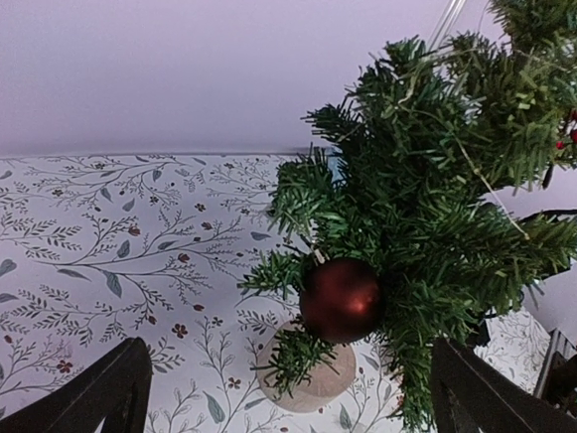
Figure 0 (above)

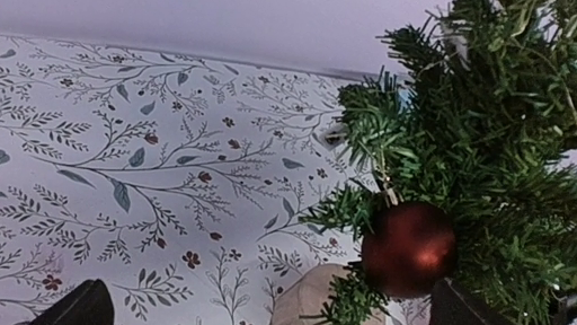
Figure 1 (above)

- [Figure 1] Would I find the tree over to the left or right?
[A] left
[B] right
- B
